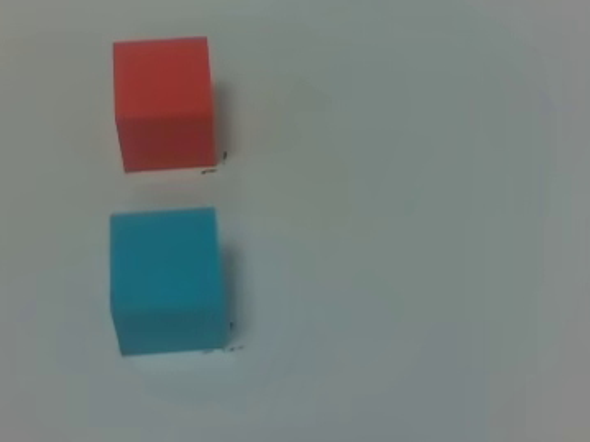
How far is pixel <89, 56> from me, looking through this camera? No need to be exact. Roughly 46 cm from the viewpoint.
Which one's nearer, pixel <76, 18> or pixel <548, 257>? Pixel <548, 257>, it seems.
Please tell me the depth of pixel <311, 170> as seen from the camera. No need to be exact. About 43 cm.
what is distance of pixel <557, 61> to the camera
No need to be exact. Maybe 47 cm.
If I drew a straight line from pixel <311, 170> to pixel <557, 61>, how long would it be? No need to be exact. I get 13 cm.
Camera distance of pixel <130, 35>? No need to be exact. Estimated at 47 cm.
